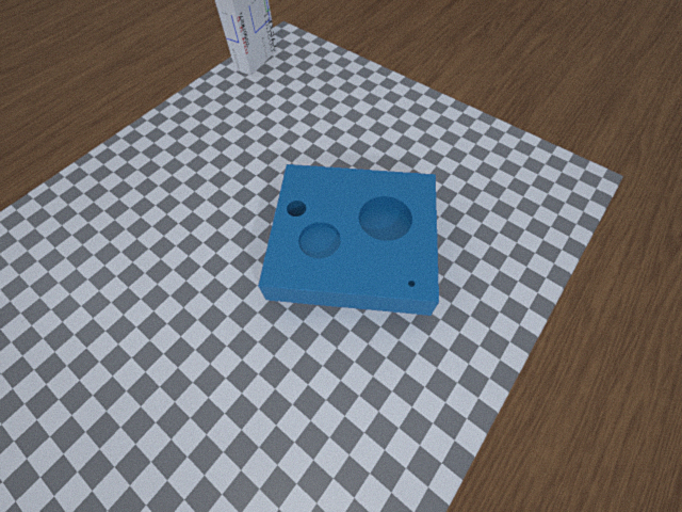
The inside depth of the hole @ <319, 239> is 7 millimeters.
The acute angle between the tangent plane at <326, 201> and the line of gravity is 90 deg.
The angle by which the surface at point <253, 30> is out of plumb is 0 deg.
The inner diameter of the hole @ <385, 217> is 49 millimeters.
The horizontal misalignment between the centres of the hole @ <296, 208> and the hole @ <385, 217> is 83 millimeters.
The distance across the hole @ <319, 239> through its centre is 37 millimeters.
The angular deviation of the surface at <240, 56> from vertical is 1 deg.
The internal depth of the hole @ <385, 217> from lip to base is 15 millimeters.
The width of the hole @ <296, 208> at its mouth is 18 millimeters.
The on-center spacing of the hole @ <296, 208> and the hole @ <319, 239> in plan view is 41 millimeters.
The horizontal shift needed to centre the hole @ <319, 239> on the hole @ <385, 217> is 64 millimeters.
